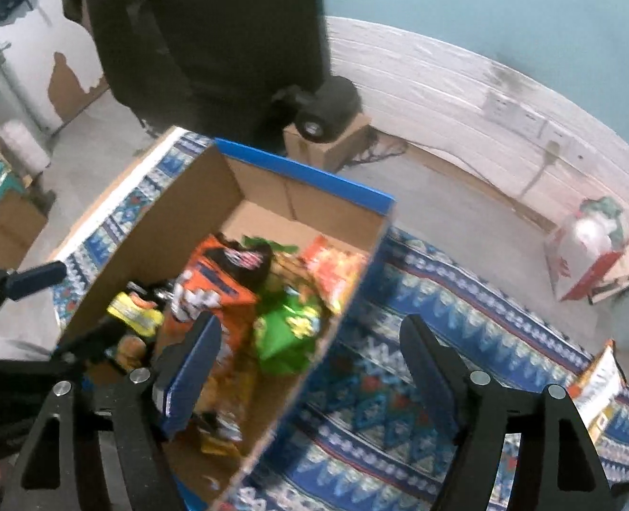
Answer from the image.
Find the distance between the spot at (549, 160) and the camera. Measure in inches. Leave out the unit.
21.8
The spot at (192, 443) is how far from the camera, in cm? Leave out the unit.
23.6
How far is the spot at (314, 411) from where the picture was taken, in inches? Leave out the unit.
10.1
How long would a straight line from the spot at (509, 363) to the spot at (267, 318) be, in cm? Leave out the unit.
26.3
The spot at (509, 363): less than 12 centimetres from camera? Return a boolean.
False
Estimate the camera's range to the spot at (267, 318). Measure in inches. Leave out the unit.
9.9
